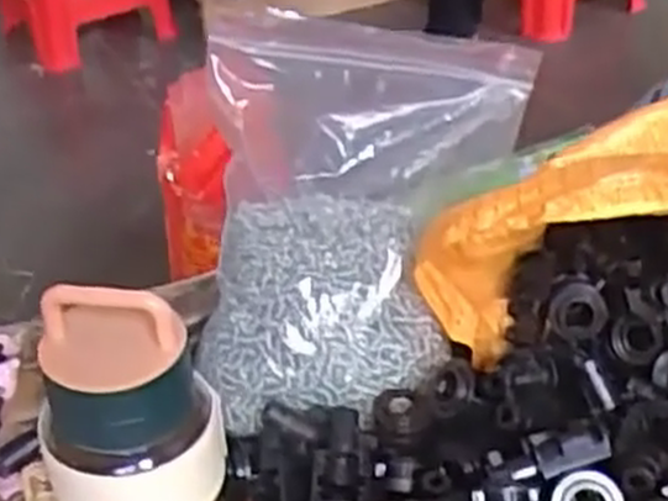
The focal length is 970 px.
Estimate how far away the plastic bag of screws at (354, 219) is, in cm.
46.4
